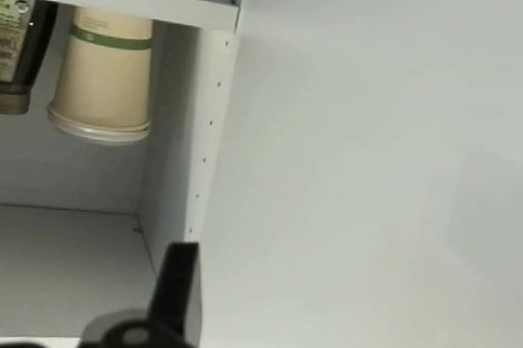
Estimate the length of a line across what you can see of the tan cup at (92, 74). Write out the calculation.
Physical span ≈ 7.2 cm
Opposite edges: (61, 69), (148, 85)
Span in pixels = √((148 − 61)² + (85 − 69)²) = 88 px
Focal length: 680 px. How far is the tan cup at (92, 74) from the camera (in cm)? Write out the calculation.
Depth = focal length × physical span / span in pixels = 680 × 7.2 / 88 = 55.6 cm
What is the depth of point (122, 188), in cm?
78.6
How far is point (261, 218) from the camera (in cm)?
41.3
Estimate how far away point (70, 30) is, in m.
0.568
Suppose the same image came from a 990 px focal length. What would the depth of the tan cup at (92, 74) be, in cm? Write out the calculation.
Depth = focal length × physical span / span in pixels = 990 × 7.2 / 88 = 81.0 cm
